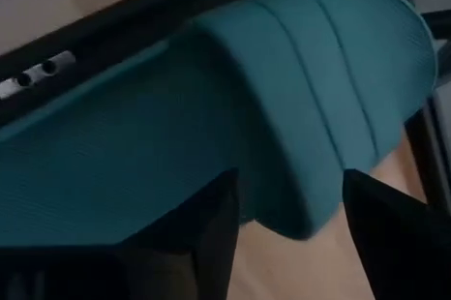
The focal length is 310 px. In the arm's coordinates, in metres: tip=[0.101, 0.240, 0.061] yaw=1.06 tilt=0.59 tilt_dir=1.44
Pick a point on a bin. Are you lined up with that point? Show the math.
Bin: pixel (290, 201)
Spot straight below the gripper: (274, 178)
Offset right in the image ≈ 0.007 m
Offset up in the image ≈ -0.010 m
Image right, in the arm's axes = (cos(yaw), sin(yaw)) = (cos(1.06), sin(1.06)) = (0.489, 0.872)
Image up, in the arm's axes = (-sin(yaw), cos(yaw)) = (-0.872, 0.489)
Move = offset right × image right + offset up × image up = 0.007 × (0.489, 0.872) + (-0.010) × (-0.872, 0.489) = (0.012, 0.001) m
New position = tip + move = (0.101, 0.240) + (0.012, 0.001) = (0.113, 0.241) m
Length of the move = √(0.012² + 0.001²) = 0.012 m
Lined up (within 0.02 m)? 0.012 < 0.02, so yes
